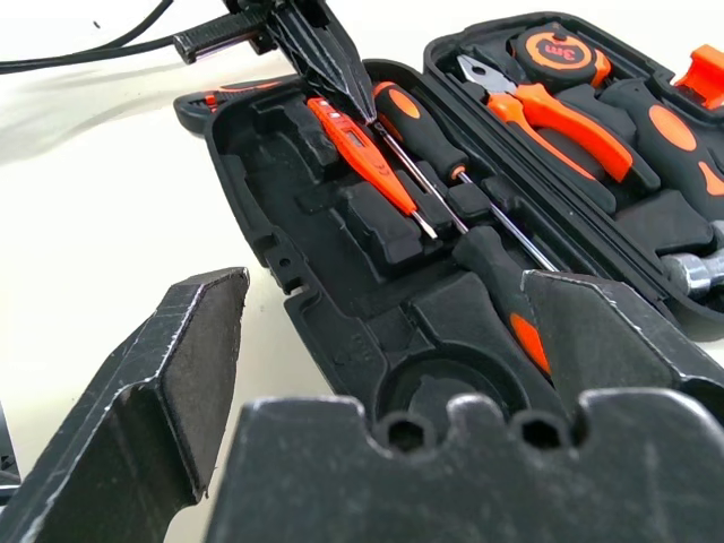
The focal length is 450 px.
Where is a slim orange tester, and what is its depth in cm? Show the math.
Location: (368, 158)
Endpoints: (362, 177), (385, 159)
Size in the image = √((385 - 362)² + (177 - 159)²) = 29 px
Real size ≈ 1.6 cm
Distance from the camera = focal length × real size / size in the image = 450 × 1.6 / 29 = 24.8 cm
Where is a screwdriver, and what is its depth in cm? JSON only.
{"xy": [436, 136], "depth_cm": 25.6}
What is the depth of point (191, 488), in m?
0.068
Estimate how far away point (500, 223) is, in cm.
22.8
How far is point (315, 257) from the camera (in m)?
0.226
